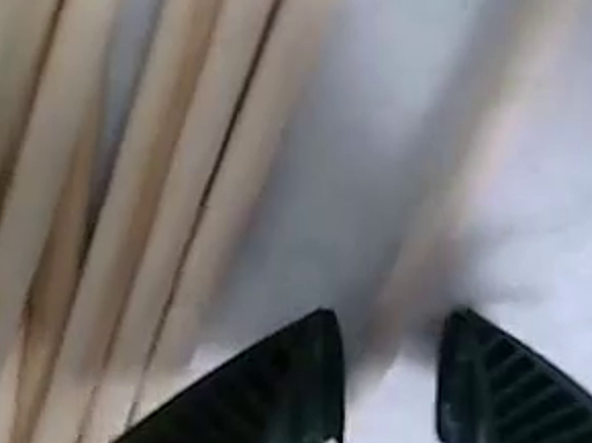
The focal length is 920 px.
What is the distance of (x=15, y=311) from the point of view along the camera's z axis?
0.447ft

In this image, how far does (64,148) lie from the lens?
0.409ft

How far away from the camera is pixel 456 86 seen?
0.12 m

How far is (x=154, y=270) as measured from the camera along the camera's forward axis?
13.4cm

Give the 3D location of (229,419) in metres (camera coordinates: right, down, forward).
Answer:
(-0.008, 0.023, 0.110)

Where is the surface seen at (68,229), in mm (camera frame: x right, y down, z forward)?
(-32, 1, 132)

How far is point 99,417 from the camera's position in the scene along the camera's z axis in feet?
0.48

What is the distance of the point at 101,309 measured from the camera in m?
0.14

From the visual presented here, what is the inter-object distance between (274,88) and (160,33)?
0.052 feet

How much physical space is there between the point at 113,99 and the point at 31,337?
0.130 ft

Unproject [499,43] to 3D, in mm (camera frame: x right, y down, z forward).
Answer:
(26, -23, 116)

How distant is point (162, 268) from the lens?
0.438 ft

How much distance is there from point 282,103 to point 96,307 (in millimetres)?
42

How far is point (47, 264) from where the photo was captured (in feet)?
0.44

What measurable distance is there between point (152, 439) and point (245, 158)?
0.04m

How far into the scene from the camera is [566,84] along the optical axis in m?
0.12

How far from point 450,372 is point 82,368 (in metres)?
0.06

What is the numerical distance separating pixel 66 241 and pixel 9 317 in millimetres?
14
